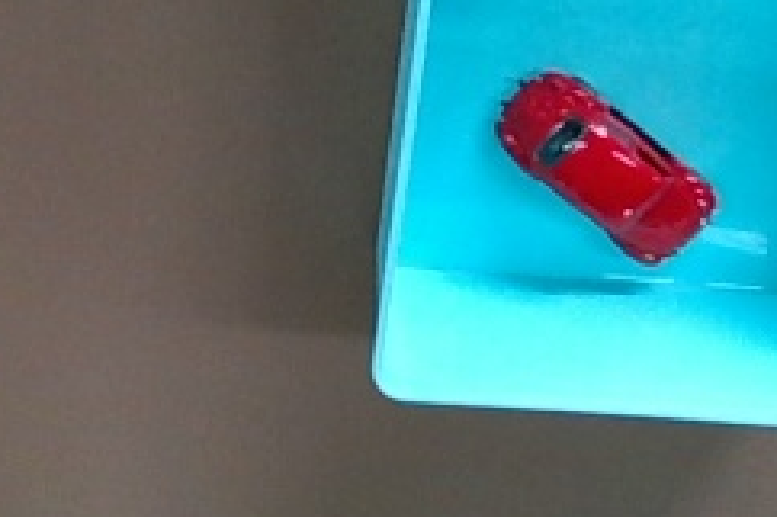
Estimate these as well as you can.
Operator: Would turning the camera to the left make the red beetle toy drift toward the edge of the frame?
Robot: Yes.
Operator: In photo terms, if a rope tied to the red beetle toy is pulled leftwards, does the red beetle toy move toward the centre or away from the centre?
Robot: Toward the centre.
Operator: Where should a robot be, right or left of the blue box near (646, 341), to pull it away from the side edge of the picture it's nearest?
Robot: Left.
